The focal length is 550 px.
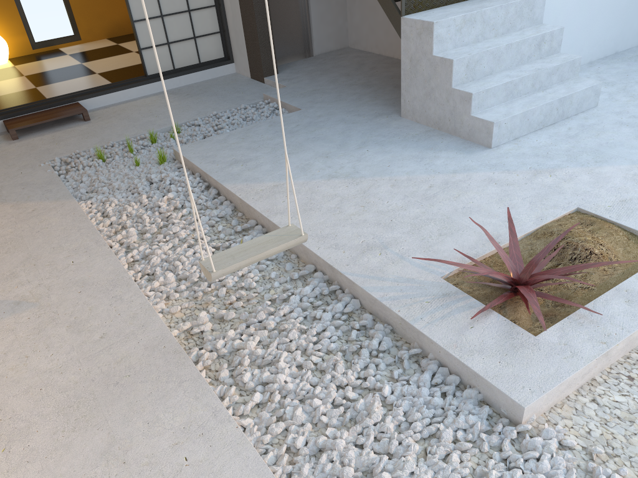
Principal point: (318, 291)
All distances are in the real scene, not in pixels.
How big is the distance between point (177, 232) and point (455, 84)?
216 cm

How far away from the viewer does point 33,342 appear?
2568mm

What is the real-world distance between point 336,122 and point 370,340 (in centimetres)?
252

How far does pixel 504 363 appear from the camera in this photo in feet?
6.92

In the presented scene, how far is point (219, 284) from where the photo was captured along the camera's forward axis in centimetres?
288

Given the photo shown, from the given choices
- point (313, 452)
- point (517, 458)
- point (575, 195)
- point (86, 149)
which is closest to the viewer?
point (517, 458)

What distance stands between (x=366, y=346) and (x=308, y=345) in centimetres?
26

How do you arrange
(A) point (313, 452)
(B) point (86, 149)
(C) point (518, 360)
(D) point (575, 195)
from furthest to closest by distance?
(B) point (86, 149) → (D) point (575, 195) → (C) point (518, 360) → (A) point (313, 452)

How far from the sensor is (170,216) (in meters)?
3.51

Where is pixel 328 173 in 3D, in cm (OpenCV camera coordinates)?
(6, -78, 365)

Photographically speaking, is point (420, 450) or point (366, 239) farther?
point (366, 239)

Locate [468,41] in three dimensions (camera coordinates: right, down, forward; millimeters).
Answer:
(1083, -1806, 3977)

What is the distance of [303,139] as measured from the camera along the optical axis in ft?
13.7

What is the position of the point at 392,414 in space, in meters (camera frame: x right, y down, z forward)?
(0.27, 0.46, 2.06)

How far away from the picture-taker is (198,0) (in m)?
5.74

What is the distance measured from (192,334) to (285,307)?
45 cm

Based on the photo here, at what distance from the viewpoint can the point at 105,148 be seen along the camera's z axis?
15.1 feet

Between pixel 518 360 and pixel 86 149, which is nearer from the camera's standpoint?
pixel 518 360

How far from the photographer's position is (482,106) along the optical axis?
380 cm

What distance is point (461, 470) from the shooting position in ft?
6.01

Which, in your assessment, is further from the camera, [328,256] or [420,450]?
[328,256]

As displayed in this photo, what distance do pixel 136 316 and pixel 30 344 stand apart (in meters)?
0.49

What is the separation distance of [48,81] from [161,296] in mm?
4558
